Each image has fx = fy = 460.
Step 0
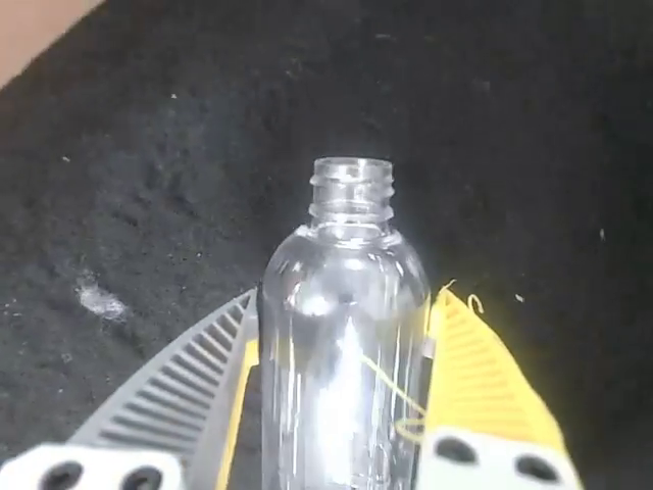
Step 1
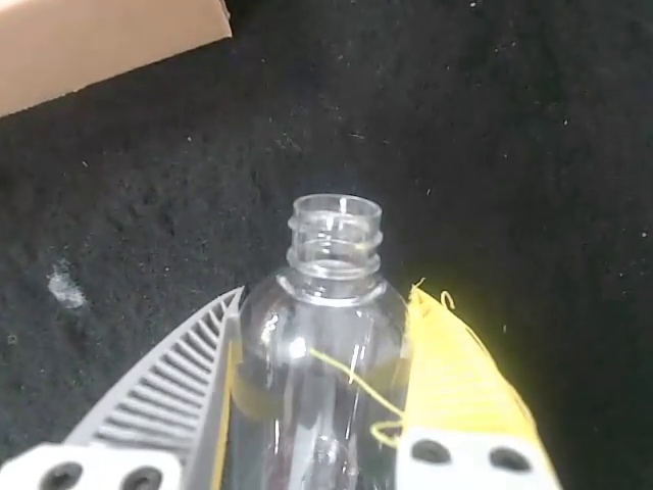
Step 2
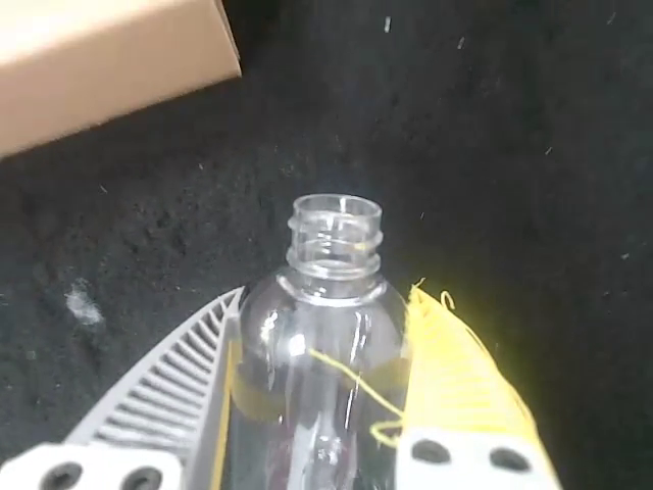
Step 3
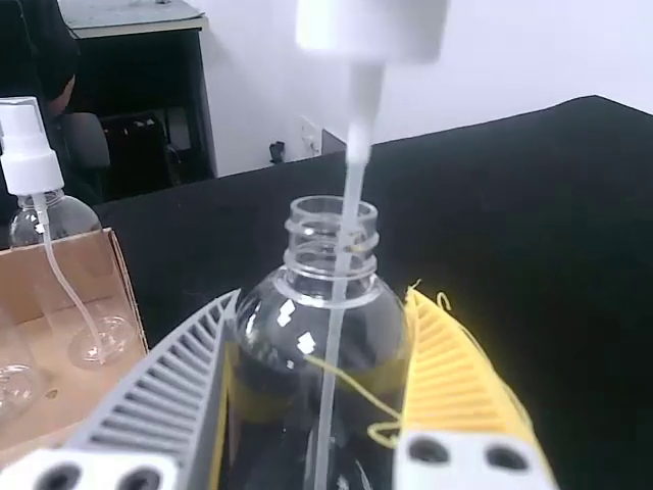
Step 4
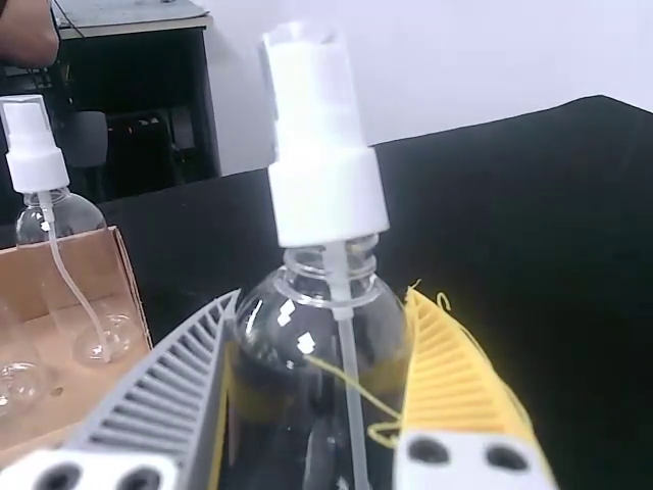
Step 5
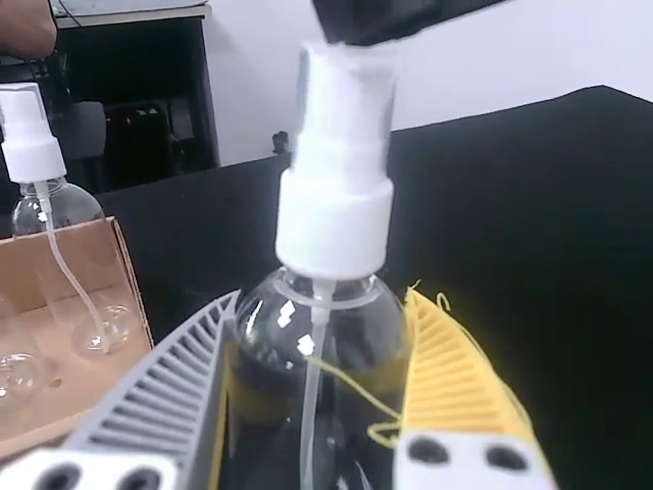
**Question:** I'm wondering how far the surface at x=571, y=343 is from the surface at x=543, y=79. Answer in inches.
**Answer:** 25.2

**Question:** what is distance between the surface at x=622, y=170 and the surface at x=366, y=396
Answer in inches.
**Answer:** 21.8

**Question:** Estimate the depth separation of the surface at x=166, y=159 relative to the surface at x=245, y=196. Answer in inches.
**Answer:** 38.2

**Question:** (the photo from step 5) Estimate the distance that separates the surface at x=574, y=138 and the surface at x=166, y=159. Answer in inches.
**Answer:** 46.3

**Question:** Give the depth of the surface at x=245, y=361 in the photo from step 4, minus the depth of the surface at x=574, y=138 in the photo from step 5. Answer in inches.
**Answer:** -20.2

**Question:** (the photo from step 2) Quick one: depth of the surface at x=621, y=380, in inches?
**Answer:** 6.4

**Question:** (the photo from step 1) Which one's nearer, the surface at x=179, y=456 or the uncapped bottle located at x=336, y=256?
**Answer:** surface at x=179, y=456

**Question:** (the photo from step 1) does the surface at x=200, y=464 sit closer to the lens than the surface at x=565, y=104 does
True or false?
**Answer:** true

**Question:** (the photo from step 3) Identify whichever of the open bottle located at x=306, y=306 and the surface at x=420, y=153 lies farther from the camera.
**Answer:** surface at x=420, y=153

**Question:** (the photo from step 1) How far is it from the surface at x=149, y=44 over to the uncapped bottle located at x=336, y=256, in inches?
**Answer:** 3.6

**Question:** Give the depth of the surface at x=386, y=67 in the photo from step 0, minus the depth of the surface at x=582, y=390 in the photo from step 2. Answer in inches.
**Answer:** -1.7

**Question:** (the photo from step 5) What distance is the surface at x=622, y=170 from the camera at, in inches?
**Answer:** 20.7

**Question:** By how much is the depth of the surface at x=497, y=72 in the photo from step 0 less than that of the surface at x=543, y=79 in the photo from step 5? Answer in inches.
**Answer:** 26.6

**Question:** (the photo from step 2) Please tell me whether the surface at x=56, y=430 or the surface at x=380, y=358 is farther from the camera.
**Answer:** surface at x=56, y=430

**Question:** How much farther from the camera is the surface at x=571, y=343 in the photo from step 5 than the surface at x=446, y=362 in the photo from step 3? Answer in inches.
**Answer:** 8.0

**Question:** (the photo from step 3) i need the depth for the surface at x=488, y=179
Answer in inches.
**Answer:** 21.0

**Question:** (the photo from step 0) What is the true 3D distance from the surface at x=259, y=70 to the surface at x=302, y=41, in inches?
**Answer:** 0.5

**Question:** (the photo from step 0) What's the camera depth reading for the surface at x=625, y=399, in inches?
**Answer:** 5.7

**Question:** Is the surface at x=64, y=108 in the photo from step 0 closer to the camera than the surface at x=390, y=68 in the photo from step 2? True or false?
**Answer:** true

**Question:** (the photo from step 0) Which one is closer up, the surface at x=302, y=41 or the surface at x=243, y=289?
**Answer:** surface at x=302, y=41

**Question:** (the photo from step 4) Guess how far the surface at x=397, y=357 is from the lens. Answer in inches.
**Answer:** 3.9

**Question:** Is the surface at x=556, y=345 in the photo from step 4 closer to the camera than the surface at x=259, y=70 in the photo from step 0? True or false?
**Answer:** false

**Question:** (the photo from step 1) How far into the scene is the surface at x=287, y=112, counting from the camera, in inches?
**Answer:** 6.2

